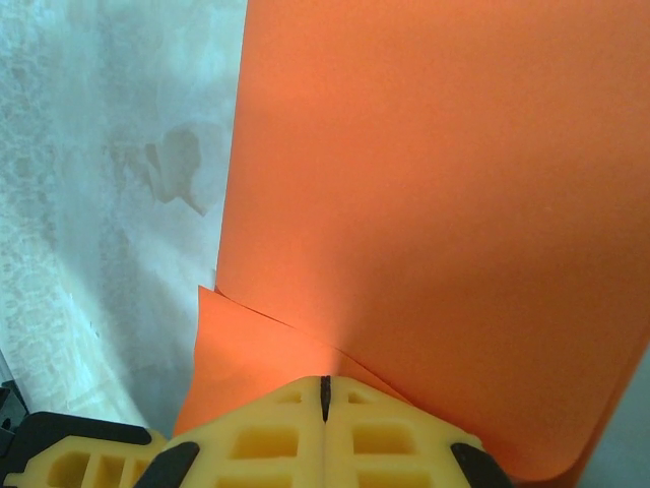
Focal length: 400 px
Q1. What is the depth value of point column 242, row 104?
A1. 10.8 centimeters.

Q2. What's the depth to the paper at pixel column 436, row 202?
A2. Depth: 7.3 centimeters.

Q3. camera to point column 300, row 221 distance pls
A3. Looks like 9.8 centimeters.

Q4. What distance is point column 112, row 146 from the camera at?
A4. Point column 112, row 146 sits about 17.3 centimeters away.

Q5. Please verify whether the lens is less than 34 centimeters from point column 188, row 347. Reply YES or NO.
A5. YES

